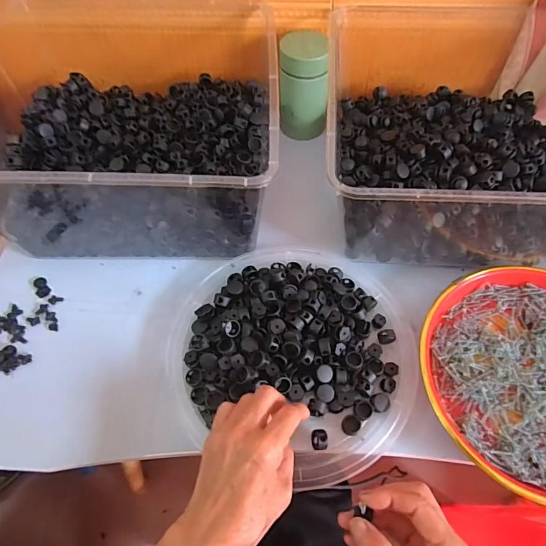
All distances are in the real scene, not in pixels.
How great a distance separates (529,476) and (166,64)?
0.63 m

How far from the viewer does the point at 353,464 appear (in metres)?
0.34

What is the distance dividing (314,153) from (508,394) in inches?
14.87

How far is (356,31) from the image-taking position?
500 millimetres

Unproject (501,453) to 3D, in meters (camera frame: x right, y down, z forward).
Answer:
(0.198, 0.156, 0.329)

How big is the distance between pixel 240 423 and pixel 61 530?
3.122ft

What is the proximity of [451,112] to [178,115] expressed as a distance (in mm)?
340

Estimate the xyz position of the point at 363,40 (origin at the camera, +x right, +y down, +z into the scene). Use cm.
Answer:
(11.7, -29.5, 50.8)

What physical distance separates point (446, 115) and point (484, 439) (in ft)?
1.21

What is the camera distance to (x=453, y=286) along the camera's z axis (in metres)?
0.40

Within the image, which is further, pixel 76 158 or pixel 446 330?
pixel 76 158

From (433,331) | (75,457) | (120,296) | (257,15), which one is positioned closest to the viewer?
(75,457)

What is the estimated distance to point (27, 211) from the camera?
43.7cm

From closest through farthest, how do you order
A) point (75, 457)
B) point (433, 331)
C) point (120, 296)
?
point (75, 457), point (433, 331), point (120, 296)

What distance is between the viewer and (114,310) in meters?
0.42

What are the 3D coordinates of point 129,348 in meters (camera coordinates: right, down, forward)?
(-0.141, 0.075, 0.400)

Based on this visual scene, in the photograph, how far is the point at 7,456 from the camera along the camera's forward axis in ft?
1.17

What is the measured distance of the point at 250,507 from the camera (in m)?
0.27

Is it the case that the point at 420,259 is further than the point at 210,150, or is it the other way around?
the point at 210,150

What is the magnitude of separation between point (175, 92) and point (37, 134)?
172mm

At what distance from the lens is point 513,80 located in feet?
1.69

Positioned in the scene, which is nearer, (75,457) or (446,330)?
(75,457)

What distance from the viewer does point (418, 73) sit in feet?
1.77
